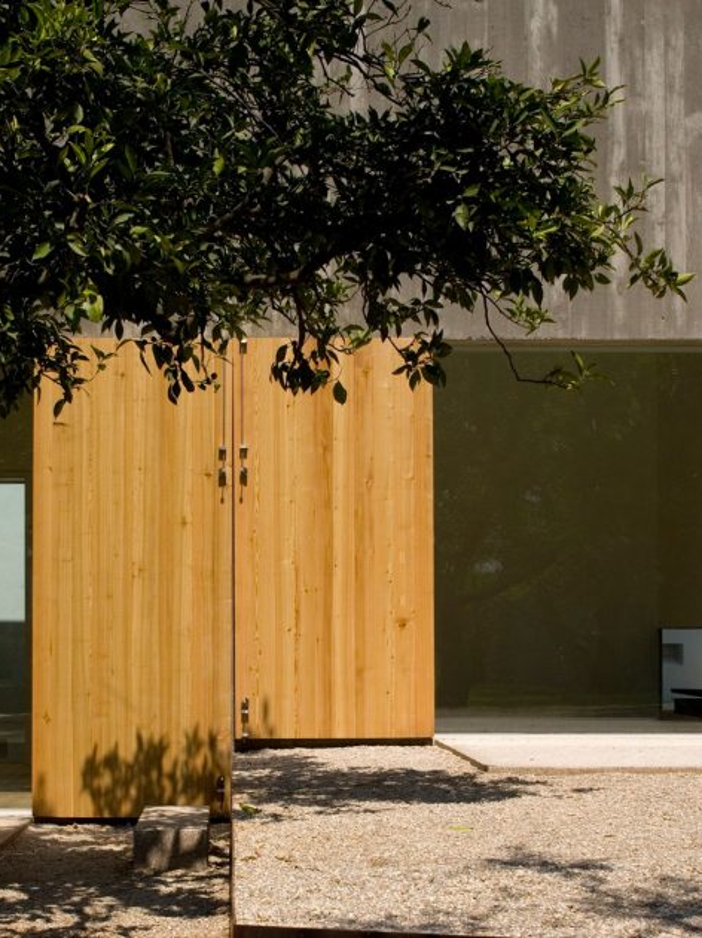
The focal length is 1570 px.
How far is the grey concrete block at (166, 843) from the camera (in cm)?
707.4
